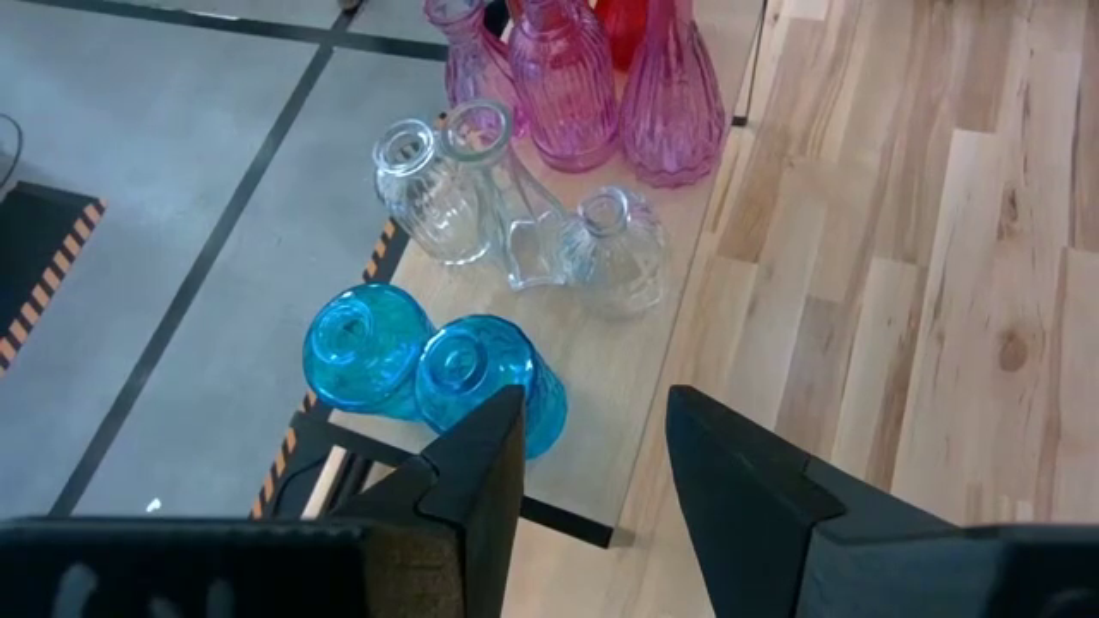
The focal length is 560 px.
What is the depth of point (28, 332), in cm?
178.2
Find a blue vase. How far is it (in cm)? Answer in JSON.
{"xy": [371, 328], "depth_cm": 27.7}
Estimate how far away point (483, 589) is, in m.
0.07
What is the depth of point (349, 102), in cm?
189.3
